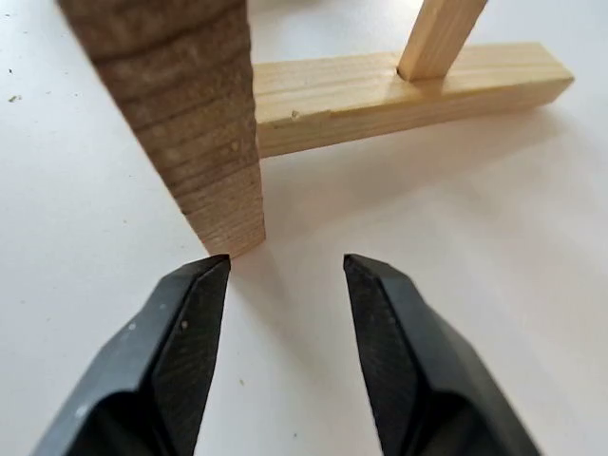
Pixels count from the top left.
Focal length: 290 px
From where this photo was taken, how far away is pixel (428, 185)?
14.1cm

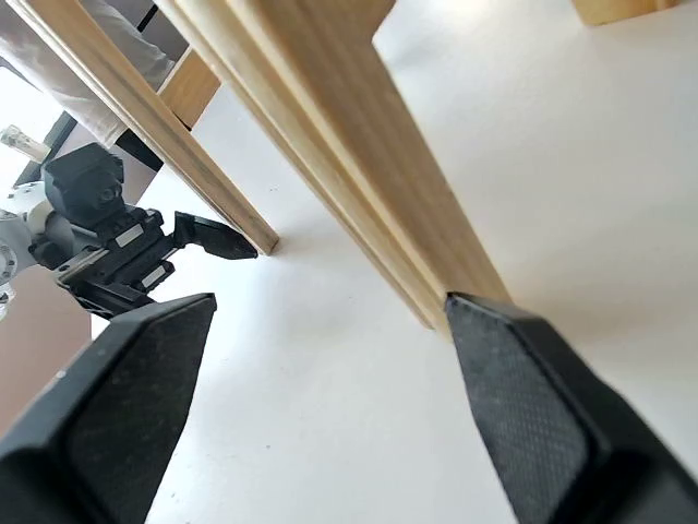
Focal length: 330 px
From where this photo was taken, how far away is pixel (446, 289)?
10.5cm

